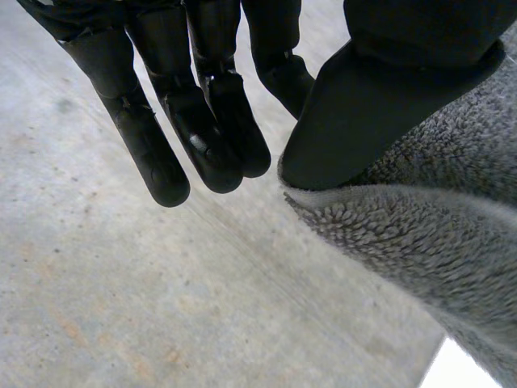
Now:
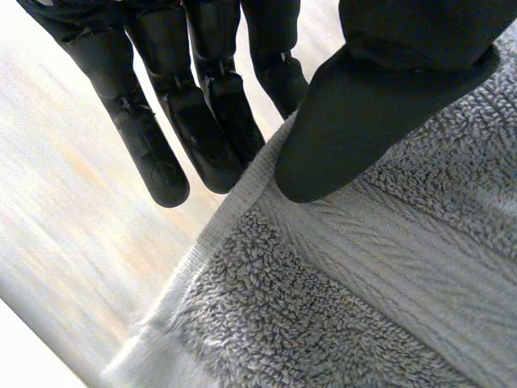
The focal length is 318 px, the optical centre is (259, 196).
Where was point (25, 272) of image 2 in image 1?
out of view
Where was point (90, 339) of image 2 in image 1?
out of view
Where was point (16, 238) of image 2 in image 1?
out of view
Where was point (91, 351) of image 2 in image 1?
out of view
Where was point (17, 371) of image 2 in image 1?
out of view
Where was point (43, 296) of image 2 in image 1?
out of view
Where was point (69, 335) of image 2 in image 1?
out of view
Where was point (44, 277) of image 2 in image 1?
out of view
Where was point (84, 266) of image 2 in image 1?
out of view
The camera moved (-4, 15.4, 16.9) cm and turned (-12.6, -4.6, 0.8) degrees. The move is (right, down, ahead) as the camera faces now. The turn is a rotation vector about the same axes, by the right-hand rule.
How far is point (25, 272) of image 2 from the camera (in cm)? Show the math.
In image 1: out of view, so can't triangulate
Depth ≈ 48.8 cm
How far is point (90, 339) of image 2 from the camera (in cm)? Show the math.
In image 1: out of view, so can't triangulate
Depth ≈ 47.1 cm
